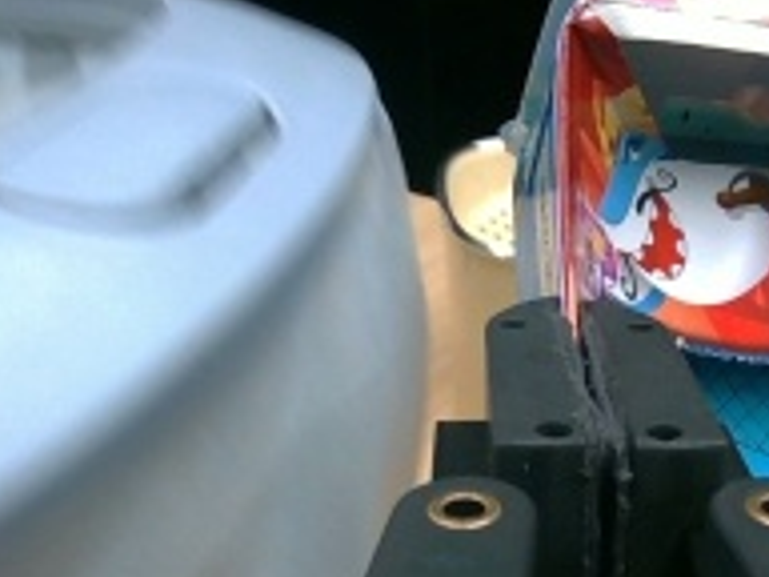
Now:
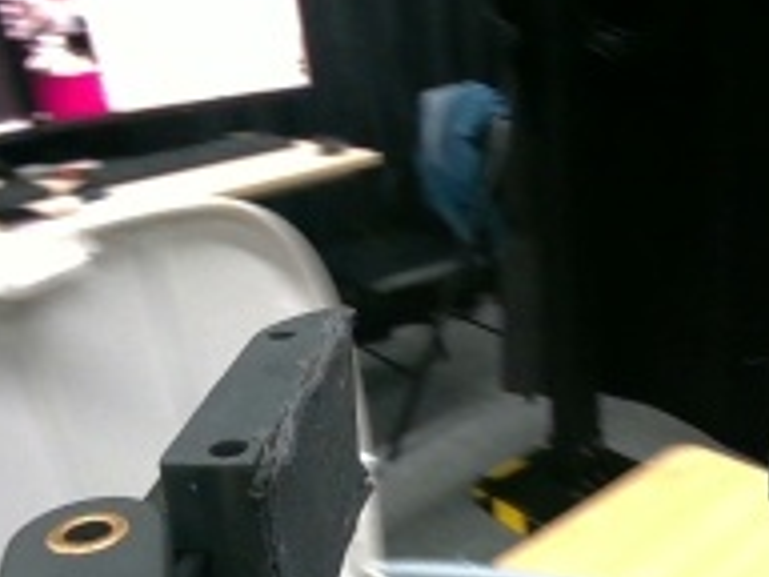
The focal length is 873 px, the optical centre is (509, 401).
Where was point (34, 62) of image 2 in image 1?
out of view
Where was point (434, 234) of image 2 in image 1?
hidden
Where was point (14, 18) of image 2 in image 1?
out of view
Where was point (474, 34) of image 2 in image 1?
out of view
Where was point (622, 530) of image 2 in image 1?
hidden
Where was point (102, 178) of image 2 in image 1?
out of view
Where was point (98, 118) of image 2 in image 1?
out of view
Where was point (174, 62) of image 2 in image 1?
out of view
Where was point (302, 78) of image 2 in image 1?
out of view
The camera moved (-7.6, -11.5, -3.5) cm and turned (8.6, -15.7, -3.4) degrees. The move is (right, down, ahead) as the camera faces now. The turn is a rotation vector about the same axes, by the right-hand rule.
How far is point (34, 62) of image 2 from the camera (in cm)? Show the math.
In image 1: out of view, so can't triangulate
Estimated depth ≈ 168.6 cm
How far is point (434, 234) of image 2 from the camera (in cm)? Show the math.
In image 1: hidden, so can't triangulate
Estimated depth ≈ 233.3 cm
